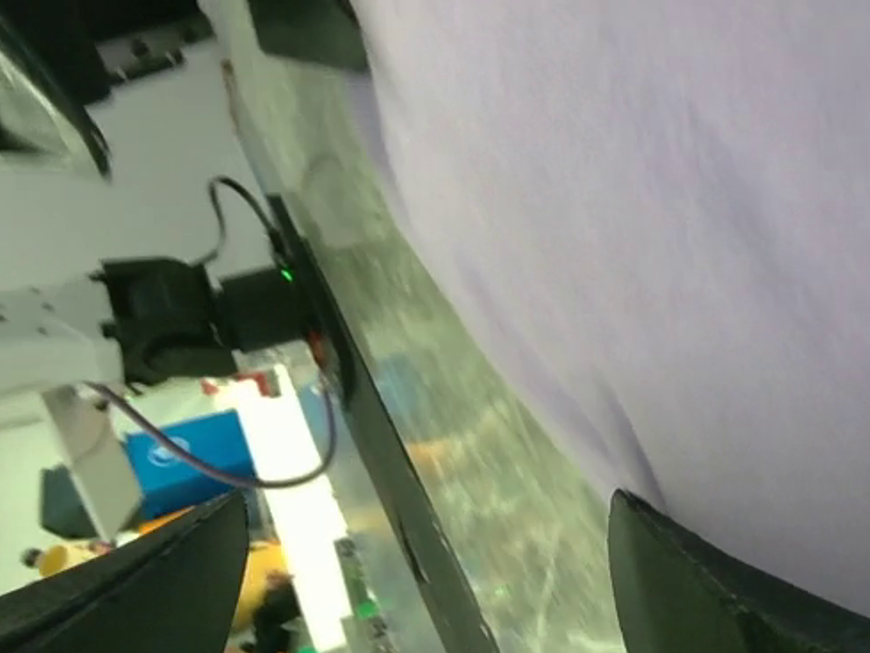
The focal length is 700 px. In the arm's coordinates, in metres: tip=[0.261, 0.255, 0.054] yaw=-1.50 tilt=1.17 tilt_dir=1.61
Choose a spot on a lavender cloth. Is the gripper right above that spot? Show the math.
Lavender cloth: pixel (708, 221)
Going straight down, the gripper lands at: (616, 444)
Error right in the image ≈ 0.007 m
Error up in the image ≈ 0.063 m
Image right, in the arm's axes = (cos(yaw), sin(yaw)) = (cos(-1.50), sin(-1.50)) = (0.071, -0.997)
Image up, in the arm's axes = (-sin(yaw), cos(yaw)) = (0.997, 0.071)
Move = error right × image right + error up × image up = 0.007 × (0.071, -0.997) + 0.063 × (0.997, 0.071) = (0.063, -0.003) m
New position = tip + move = (0.261, 0.255) + (0.063, -0.003) = (0.324, 0.252) m
Distance to move = √(0.063² + (-0.003)²) = 0.063 m
Lined up (within 0.02 m)? 0.063 ≥ 0.02, so no
